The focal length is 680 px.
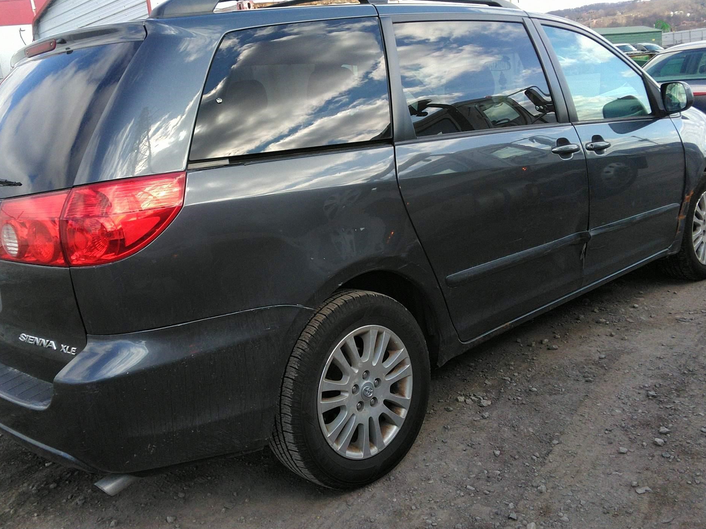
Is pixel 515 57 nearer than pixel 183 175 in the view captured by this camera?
No

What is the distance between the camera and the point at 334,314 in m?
2.45

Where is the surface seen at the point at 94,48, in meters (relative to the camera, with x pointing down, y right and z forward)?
(-0.75, -0.89, 2.28)

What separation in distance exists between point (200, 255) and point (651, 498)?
1862mm

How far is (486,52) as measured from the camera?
324cm

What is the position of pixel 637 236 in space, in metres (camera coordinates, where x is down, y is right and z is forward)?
(-0.17, 1.66, 4.08)

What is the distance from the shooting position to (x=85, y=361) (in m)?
2.04

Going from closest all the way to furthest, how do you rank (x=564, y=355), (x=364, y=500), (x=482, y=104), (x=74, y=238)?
(x=74, y=238) → (x=364, y=500) → (x=482, y=104) → (x=564, y=355)

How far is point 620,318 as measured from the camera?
4328 millimetres

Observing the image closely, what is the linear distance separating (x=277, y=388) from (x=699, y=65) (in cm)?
764

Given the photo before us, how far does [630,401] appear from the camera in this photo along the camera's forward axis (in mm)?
3308

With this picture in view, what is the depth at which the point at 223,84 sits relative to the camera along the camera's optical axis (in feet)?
7.41

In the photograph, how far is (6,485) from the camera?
2.79m

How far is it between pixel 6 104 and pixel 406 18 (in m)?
1.66

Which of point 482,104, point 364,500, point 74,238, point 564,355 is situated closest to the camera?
point 74,238

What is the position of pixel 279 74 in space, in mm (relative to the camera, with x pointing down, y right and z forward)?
(-686, -267, 2418)

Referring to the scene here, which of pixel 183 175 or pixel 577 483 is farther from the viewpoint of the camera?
pixel 577 483

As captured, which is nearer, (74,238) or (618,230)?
(74,238)

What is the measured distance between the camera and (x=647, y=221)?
4.13 meters

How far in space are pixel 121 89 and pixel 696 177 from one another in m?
3.81

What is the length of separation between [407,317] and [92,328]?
1.24 m

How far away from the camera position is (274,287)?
228 cm

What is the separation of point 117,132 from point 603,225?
2.71 m
